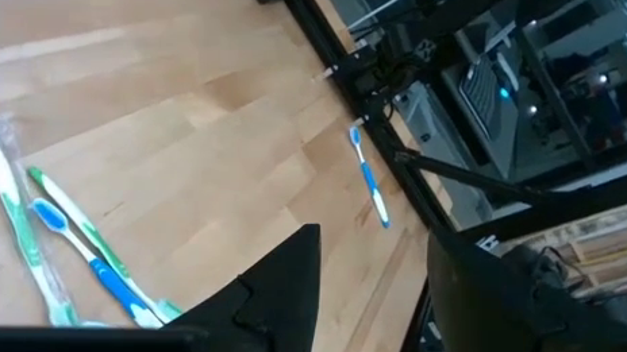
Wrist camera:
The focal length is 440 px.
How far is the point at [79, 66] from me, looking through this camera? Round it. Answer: Approximately 43 centimeters
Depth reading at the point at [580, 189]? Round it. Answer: Approximately 71 centimeters
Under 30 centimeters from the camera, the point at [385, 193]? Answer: No
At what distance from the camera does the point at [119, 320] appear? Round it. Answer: Approximately 37 centimeters
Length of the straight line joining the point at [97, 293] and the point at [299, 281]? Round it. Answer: Approximately 35 centimeters
